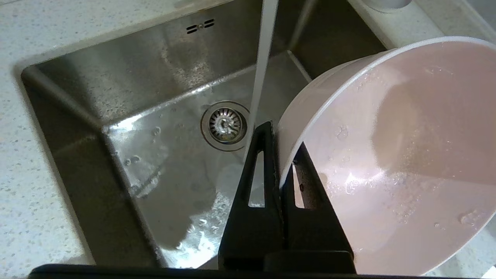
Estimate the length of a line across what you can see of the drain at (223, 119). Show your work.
Actual span ≈ 11.6 cm
Endpoints: (220, 150), (226, 100)
Span in the image = √((226 − 220)² + (150 − 100)²) = 50 px
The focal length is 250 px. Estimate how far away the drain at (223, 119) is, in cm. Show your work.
Distance from the camera = focal length × actual span / span in the image = 250 × 11.6 / 50 = 58.0 cm
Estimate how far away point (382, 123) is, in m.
0.16
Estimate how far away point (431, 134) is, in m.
0.15
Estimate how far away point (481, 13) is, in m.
0.37
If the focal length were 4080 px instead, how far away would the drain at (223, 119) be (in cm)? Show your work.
Distance from the camera = focal length × actual span / span in the image = 4080 × 11.6 / 50 = 946.6 cm
